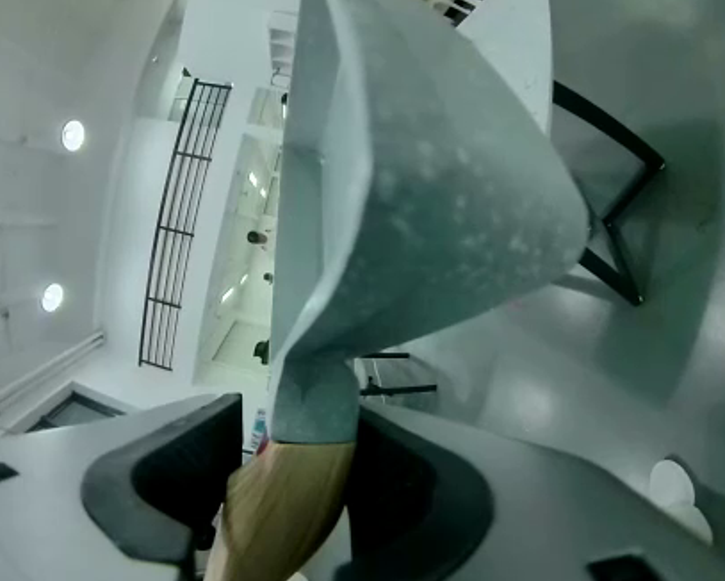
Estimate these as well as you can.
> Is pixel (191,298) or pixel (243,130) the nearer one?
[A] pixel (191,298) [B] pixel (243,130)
[B] pixel (243,130)
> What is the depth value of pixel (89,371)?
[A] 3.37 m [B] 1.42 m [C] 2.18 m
[A] 3.37 m
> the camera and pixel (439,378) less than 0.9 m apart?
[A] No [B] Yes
[A] No
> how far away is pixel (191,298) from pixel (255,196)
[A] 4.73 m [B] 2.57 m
[B] 2.57 m
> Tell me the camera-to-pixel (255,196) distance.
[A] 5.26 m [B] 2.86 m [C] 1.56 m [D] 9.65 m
[A] 5.26 m
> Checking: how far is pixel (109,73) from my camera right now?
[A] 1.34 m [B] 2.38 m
[B] 2.38 m
